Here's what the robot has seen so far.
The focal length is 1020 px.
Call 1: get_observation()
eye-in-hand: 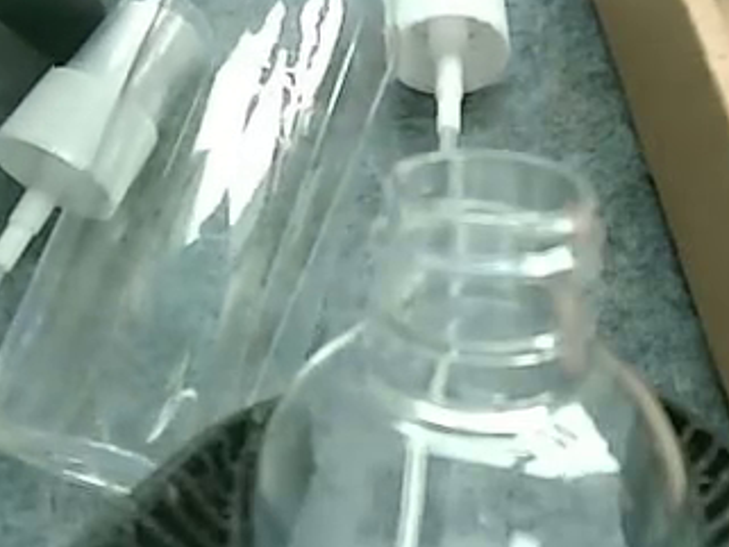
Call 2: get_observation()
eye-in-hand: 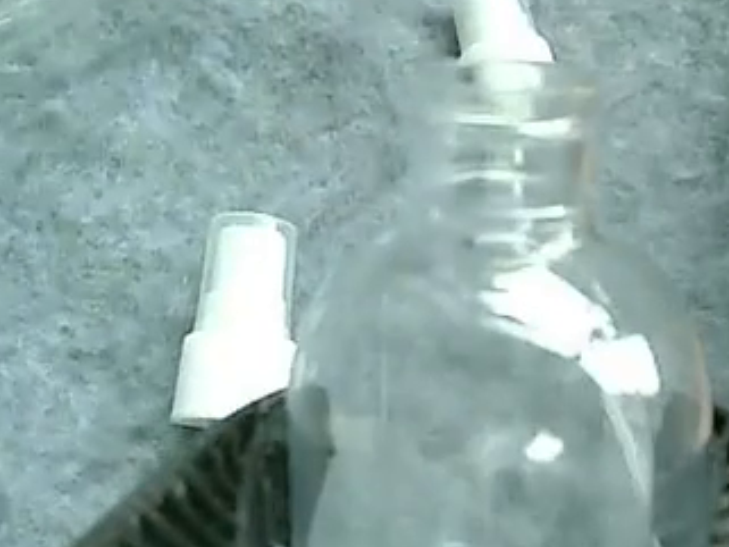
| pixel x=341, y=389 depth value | 12 cm. |
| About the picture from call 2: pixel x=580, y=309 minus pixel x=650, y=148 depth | -13 cm. |
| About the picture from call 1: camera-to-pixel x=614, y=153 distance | 19 cm. |
